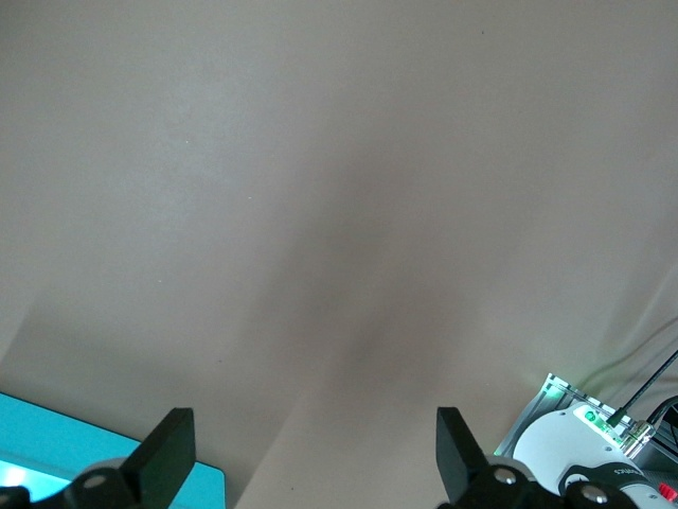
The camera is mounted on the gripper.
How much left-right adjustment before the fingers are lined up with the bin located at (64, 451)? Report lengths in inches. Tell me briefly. Probably 11.6 in to the left.
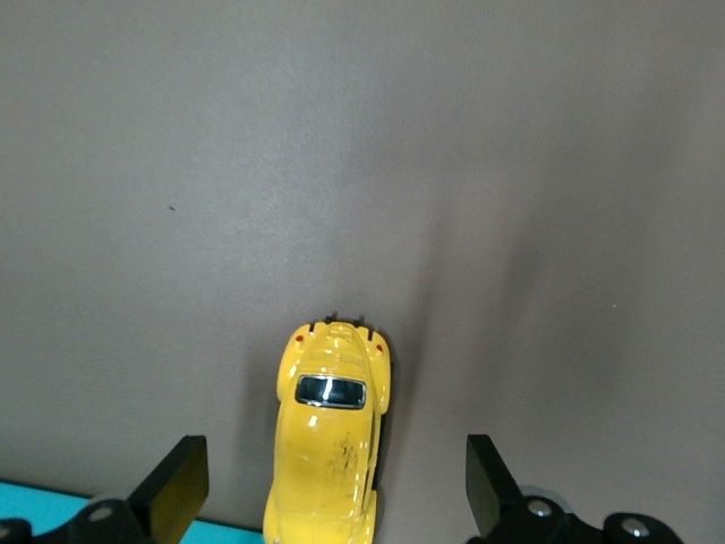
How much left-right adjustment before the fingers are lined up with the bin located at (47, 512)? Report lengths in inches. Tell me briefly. Probably 5.1 in to the left.
